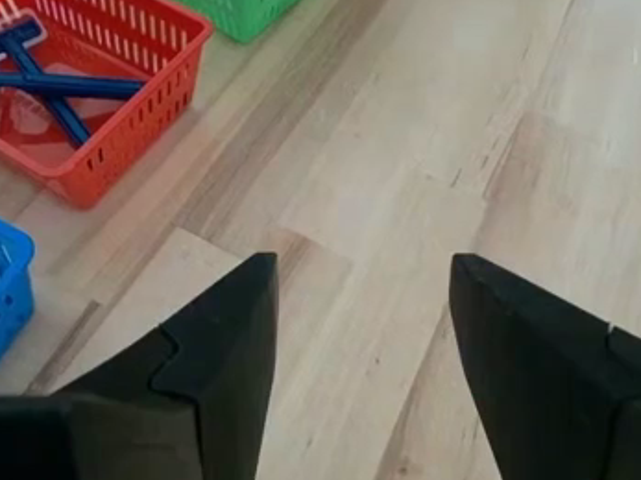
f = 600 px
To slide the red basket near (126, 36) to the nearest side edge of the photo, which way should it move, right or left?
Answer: left
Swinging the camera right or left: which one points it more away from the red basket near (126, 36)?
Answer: right
